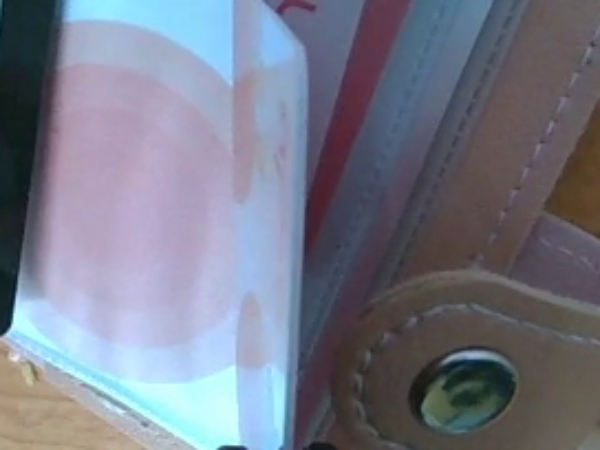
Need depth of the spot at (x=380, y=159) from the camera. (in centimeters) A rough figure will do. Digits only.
10
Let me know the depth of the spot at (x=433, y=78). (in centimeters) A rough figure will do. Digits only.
10
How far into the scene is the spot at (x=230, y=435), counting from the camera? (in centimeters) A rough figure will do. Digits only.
13
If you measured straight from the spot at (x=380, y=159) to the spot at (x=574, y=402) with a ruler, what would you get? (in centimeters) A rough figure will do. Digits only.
4
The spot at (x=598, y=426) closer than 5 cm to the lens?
No
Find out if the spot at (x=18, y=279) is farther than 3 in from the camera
Yes
